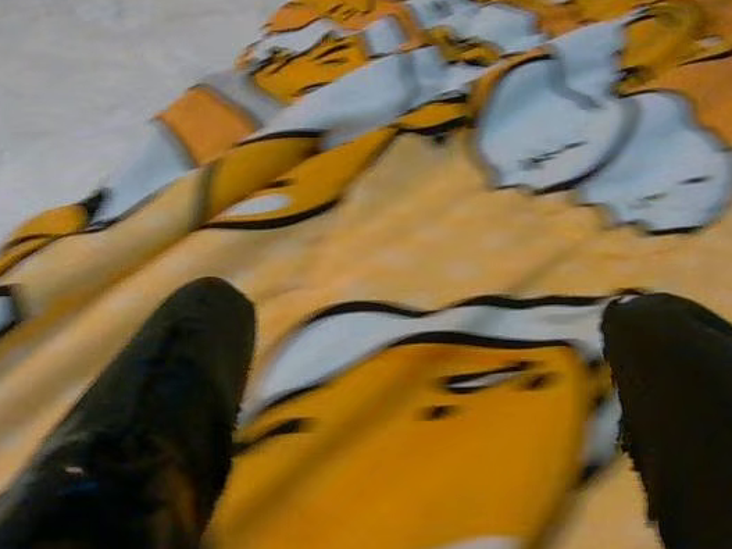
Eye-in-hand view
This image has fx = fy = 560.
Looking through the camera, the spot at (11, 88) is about 53.7 cm away.
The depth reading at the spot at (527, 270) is 27.1 cm.
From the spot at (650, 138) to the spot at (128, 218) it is 30.5 cm.
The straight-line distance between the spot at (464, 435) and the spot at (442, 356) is 3.8 cm.
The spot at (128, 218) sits 28.9 cm from the camera.
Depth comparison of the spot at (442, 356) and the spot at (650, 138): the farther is the spot at (650, 138).
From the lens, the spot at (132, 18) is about 65.4 cm away.
